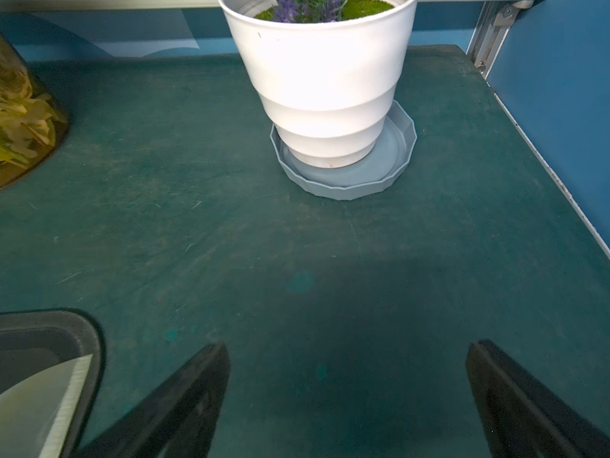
<question>How much further along its pointing direction must the tool tip go to reach the level of the grey saucer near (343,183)?
(1) 48.3 cm
(2) 15.7 cm
(3) 27.5 cm
(4) 84.8 cm</question>
<answer>2</answer>
<question>How much further along its pointing direction must the tool tip go to reach the level of the white flowerpot?
(1) 5.4 cm
(2) 10.8 cm
(3) 2.7 cm</question>
<answer>2</answer>
<question>What left-right and up-down translation of the end effector aligns it with the white flowerpot, leaving depth alone?
(1) left: 1.1 cm, down: 9.2 cm
(2) left: 1.1 cm, up: 9.2 cm</question>
<answer>2</answer>
<question>how much to move the arm left or right and up or down so it lines up with the grey saucer
In centimeters, please.</question>
<answer>Right: 0.0 cm, up: 1.1 cm.</answer>
